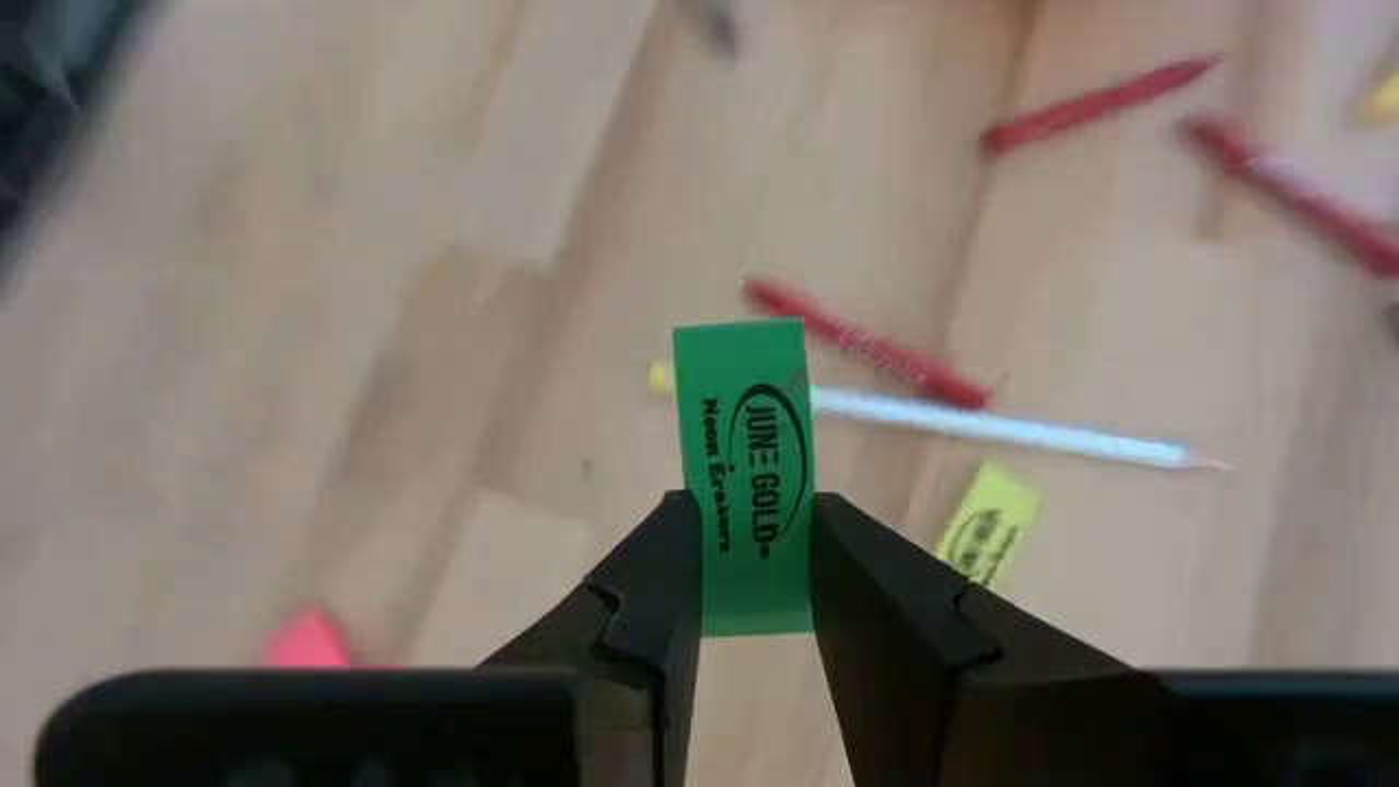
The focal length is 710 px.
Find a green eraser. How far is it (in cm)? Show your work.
Location: (739, 361)
Endpoints: (736, 325), (762, 632)
Size in pixels = sqrt((762 - 736)^2 + (632 - 325)^2) = 308 px
Actual size ≈ 4.7 cm
Distance = focal length * actual size / size in pixels = 710 * 4.7 / 308 = 10.8 cm
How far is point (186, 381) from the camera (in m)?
0.252
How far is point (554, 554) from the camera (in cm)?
23.2
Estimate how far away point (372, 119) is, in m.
0.271
